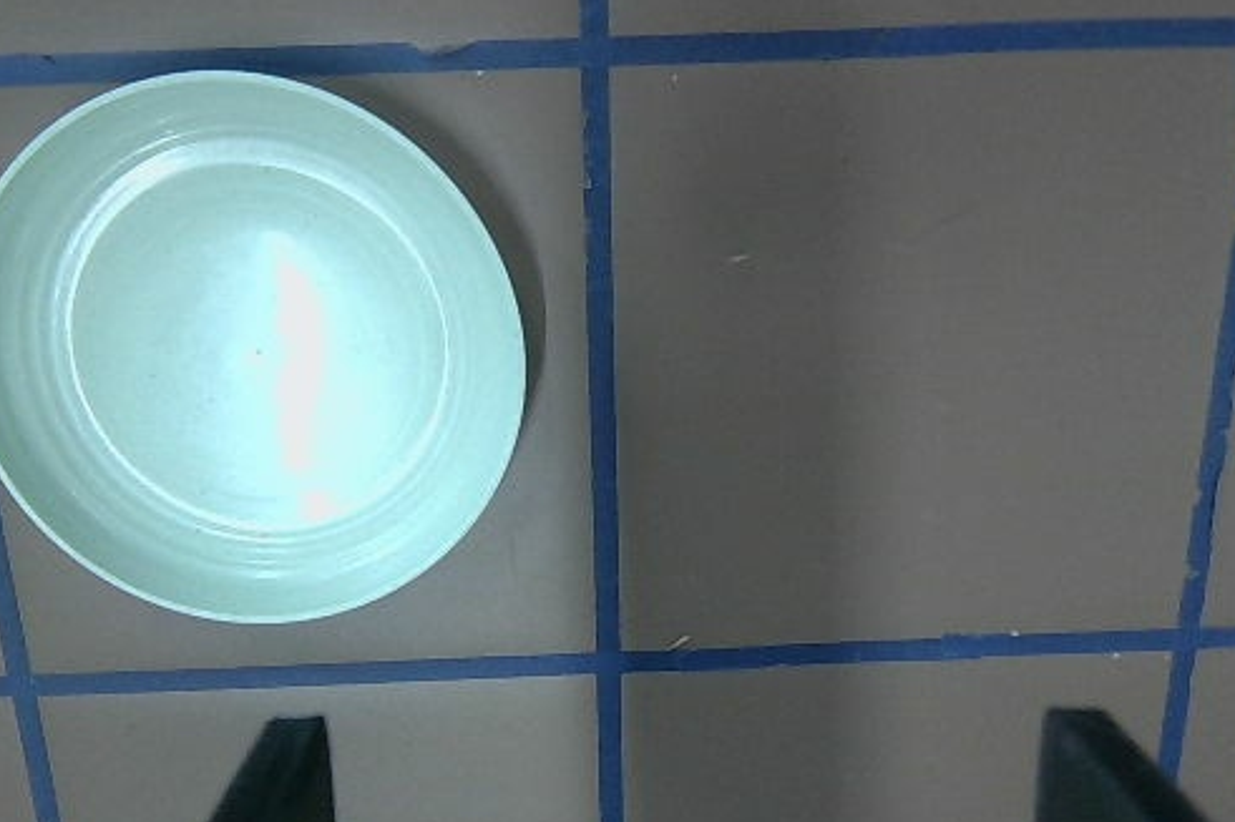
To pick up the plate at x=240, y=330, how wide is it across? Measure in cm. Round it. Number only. 20
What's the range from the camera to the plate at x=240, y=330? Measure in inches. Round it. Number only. 17
